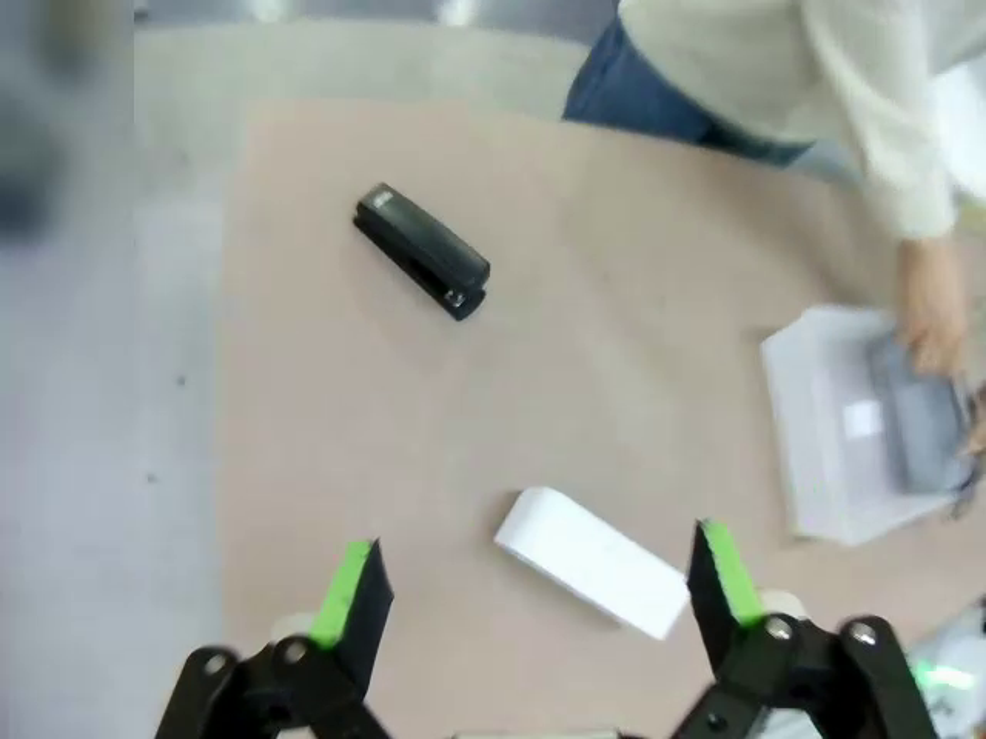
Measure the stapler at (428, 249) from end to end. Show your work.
Physical span ≈ 12.4 cm
Edge pixels: (367, 192), (483, 301)
Span in pixels = √((483 − 367)² + (301 − 192)²) = 159 px
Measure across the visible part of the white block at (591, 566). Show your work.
Physical span ≈ 5.0 cm
Edge pixels: (574, 595), (615, 530)
Span in pixels = √((615 − 574)² + (595 − 530)²) = 77 px
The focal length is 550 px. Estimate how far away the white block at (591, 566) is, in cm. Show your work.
Distance from the camera = focal length × physical span / span in pixels = 550 × 5.0 / 77 = 35.7 cm
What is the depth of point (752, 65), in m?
0.465
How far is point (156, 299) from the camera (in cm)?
109.9
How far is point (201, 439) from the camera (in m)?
1.073
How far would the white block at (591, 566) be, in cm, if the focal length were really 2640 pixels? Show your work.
Distance from the camera = focal length × physical span / span in pixels = 2640 × 5.0 / 77 = 171.4 cm
